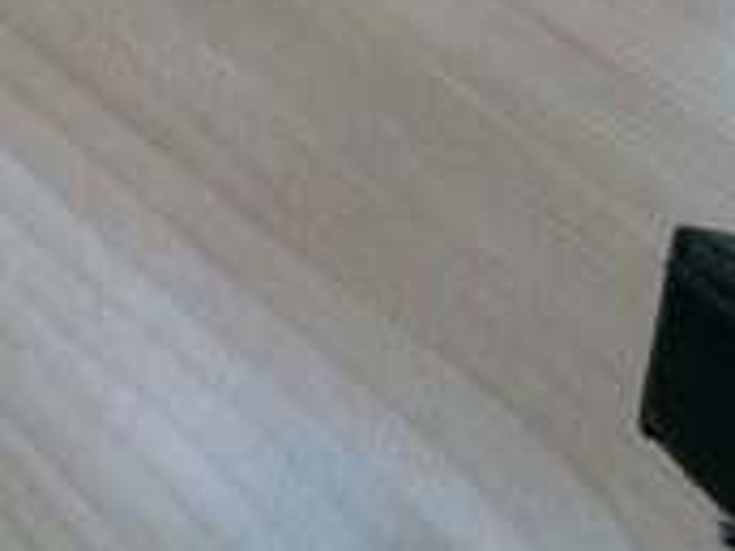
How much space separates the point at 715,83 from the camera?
206 millimetres

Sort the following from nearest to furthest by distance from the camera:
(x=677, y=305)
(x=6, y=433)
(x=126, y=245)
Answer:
(x=677, y=305) < (x=6, y=433) < (x=126, y=245)

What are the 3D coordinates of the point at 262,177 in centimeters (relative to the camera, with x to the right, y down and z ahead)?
(-2.0, -1.9, 17.9)

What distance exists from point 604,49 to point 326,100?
0.198ft

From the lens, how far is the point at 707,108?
0.203 m

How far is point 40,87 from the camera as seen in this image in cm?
18.1

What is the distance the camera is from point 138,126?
0.591 feet

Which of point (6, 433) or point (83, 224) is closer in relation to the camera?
point (6, 433)

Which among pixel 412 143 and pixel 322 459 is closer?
pixel 322 459

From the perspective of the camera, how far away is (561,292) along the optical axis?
0.177 metres

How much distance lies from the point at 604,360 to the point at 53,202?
0.102m

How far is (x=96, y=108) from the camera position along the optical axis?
0.592 ft

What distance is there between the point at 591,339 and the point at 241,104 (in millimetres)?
78

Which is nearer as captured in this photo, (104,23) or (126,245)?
(126,245)

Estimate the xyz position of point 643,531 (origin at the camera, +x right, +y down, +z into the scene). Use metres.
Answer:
(0.041, 0.039, 0.159)

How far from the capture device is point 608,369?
0.172 m

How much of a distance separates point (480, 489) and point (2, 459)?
7.7 cm

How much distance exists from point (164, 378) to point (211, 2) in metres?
0.088

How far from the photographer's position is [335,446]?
0.156 metres

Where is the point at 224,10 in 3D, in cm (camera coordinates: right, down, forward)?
(-3.1, -5.8, 19.8)

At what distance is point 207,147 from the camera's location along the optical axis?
0.591ft

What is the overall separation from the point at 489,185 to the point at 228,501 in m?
0.079

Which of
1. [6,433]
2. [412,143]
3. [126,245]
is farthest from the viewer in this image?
[412,143]
